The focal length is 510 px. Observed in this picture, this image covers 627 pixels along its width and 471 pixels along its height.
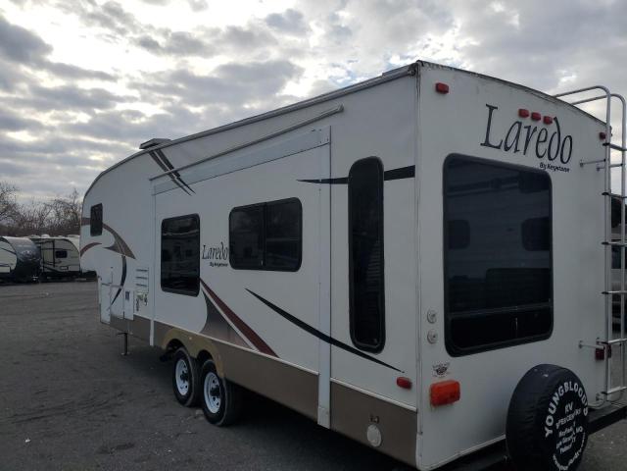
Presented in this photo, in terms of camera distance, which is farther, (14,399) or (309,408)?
(14,399)

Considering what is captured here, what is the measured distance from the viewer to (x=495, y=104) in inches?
126

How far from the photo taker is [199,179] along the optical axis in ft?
16.8

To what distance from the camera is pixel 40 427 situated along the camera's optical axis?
504cm

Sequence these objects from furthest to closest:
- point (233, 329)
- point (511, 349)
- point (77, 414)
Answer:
point (77, 414) → point (233, 329) → point (511, 349)

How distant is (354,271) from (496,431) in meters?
1.30

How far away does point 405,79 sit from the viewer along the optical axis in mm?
2881

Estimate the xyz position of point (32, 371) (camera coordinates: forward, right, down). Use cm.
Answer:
(728, -404, 195)

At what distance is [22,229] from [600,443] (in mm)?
57731

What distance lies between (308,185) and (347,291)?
86 centimetres

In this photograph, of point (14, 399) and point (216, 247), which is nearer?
point (216, 247)

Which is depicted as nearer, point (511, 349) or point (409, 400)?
point (409, 400)

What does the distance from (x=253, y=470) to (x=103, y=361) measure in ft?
15.7

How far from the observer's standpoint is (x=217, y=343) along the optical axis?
4.76m

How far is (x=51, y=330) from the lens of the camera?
35.7ft

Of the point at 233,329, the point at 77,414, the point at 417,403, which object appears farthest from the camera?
the point at 77,414

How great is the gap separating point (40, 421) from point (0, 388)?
171cm

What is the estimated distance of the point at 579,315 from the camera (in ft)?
12.4

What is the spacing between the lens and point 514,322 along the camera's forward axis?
131 inches

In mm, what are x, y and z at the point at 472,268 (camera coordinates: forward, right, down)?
(3100, 977, 201)

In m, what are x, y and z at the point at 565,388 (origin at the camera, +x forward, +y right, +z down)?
(3.03, 1.51, 0.91)

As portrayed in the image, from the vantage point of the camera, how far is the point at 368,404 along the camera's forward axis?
121 inches

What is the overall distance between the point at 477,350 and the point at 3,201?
52.8 metres
